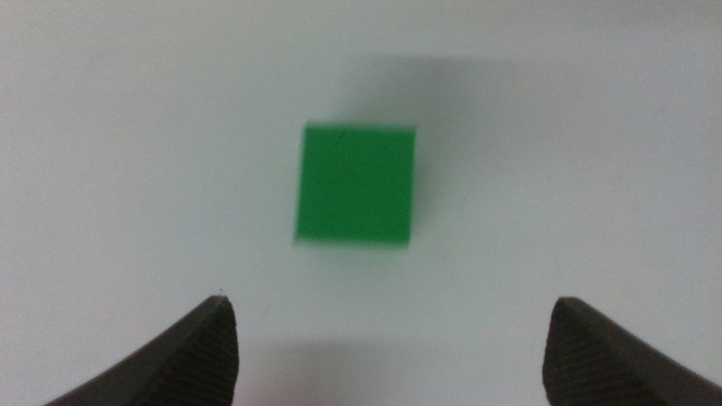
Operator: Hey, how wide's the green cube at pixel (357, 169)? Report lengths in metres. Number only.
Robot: 0.05
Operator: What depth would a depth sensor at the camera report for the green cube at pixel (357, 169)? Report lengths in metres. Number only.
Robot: 0.21
